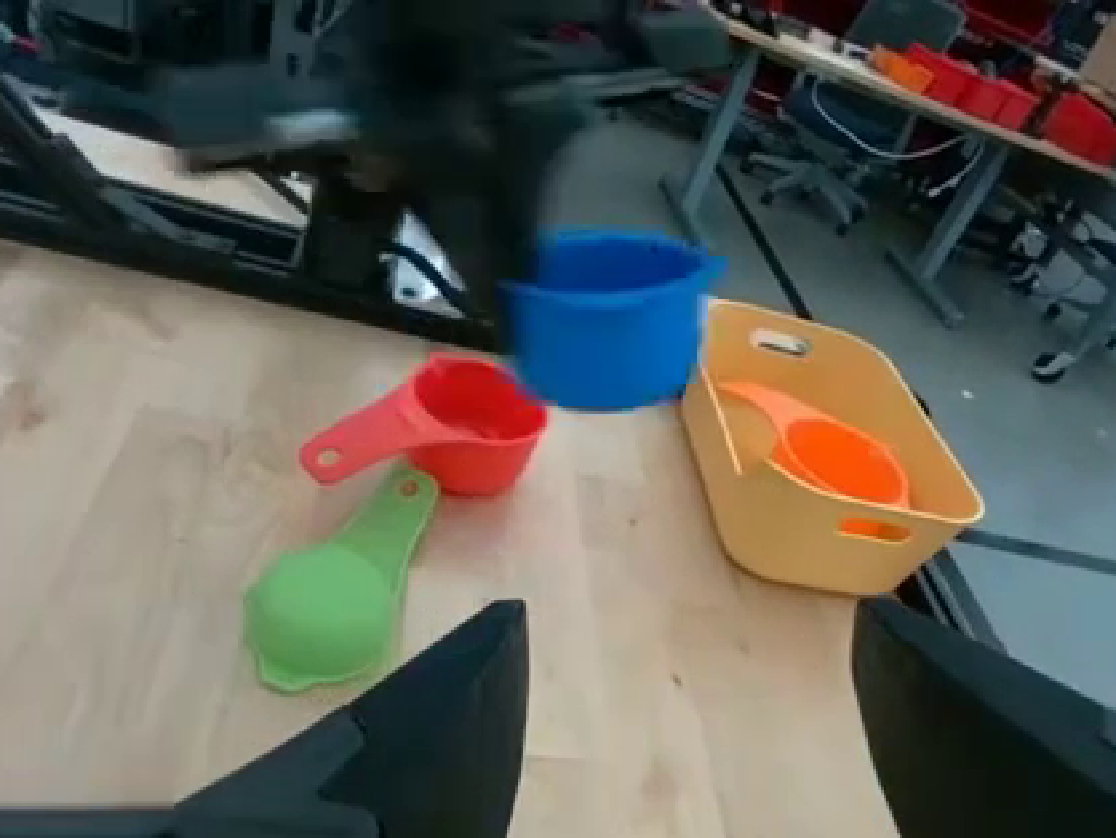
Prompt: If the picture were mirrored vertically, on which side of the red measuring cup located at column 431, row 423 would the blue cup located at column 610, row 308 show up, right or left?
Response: right

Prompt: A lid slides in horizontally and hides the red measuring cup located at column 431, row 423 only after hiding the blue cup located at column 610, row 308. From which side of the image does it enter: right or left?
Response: right

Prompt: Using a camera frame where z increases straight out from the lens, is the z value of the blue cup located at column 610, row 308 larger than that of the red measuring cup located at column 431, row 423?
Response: no

